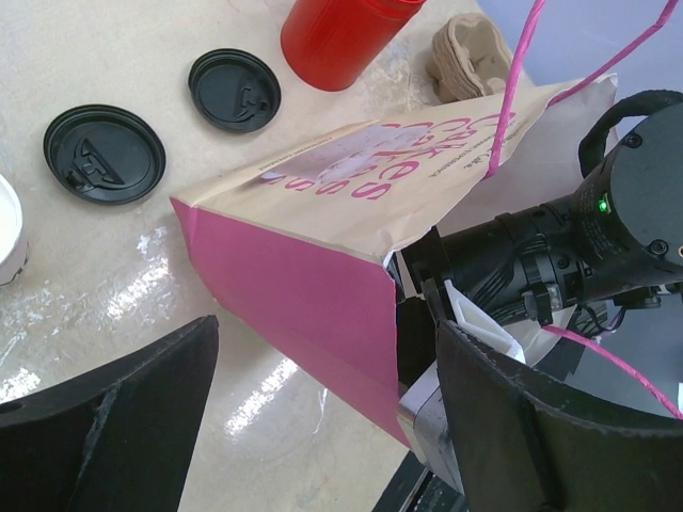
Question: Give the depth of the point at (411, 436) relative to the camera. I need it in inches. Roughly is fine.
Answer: 6 inches.

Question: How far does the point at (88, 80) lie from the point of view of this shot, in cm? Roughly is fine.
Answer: 38 centimeters.

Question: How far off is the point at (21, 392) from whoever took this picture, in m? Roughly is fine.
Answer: 0.31 meters.

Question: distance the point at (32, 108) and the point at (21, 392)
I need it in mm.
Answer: 234 millimeters.

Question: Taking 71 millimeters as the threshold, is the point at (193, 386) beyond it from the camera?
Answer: Yes.

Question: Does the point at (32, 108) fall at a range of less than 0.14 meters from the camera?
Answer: No.

